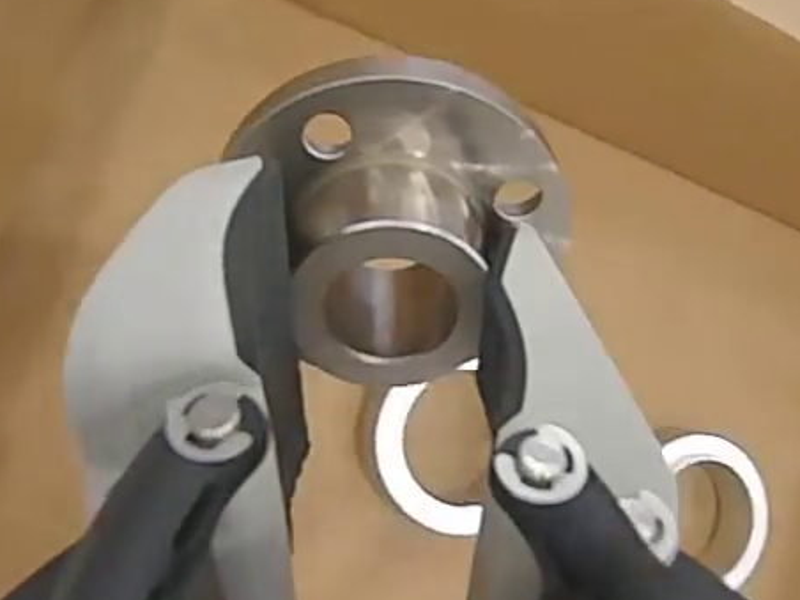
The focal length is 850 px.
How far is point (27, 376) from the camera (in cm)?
20.5
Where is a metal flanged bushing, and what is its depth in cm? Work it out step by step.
Pixel: (402, 161)
Edges: (357, 61), (464, 357)
Span in the image = √((464 − 357)² + (357 − 61)²) = 315 px
True span ≈ 4.7 cm
Depth = focal length × true span / span in the image = 850 × 4.7 / 315 = 12.7 cm
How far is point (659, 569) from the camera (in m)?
0.077
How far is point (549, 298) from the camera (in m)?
0.113
